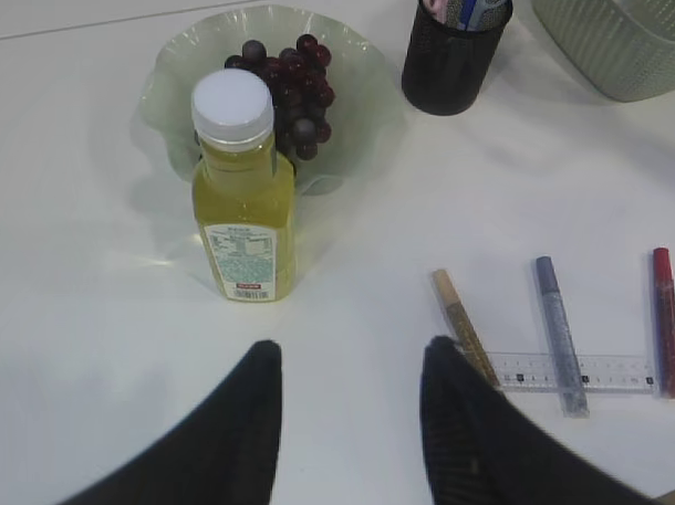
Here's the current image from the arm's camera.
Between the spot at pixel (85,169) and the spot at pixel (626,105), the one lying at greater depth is the spot at pixel (626,105).
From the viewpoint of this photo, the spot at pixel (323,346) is 0.422 m away.
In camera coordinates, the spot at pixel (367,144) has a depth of 0.461 m.
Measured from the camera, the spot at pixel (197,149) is 0.440 m away.
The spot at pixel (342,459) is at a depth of 0.387 m.
